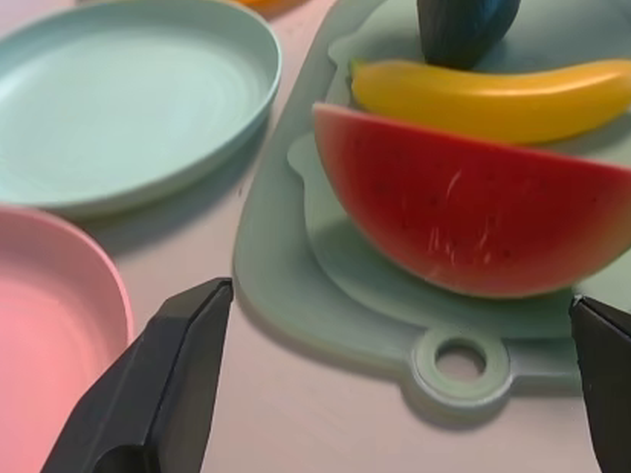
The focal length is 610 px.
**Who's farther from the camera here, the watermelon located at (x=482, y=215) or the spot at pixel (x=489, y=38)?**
From the camera's viewpoint, the farther of the watermelon located at (x=482, y=215) and the spot at pixel (x=489, y=38) is the spot at pixel (x=489, y=38).

